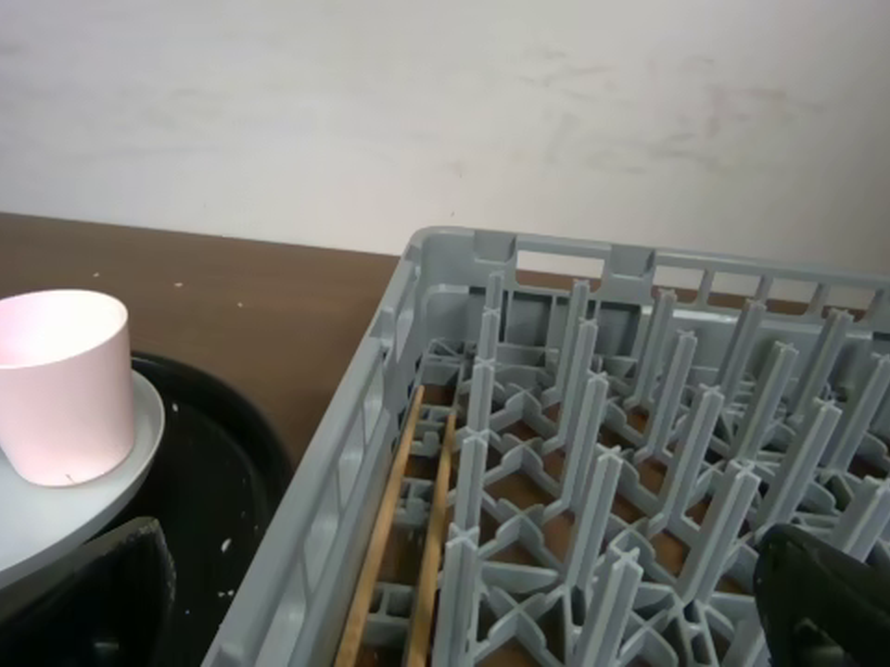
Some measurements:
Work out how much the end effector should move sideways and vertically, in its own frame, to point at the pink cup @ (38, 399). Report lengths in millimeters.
The in-plane displacement from the gripper axis to the pink cup @ (38, 399) amounts to 192 mm to the left and 71 mm down.

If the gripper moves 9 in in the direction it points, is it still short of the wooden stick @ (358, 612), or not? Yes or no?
No.

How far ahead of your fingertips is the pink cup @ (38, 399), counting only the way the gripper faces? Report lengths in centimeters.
16.3 cm ahead.

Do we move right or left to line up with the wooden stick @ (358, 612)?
Looks like left.

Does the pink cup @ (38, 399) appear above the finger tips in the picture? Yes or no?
Yes.

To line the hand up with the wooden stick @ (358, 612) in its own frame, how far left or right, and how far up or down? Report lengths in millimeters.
Shift 40 mm to the left and 138 mm down.

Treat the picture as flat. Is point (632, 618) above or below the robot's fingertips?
Point (632, 618) appears below the robot's fingertips in the picture.

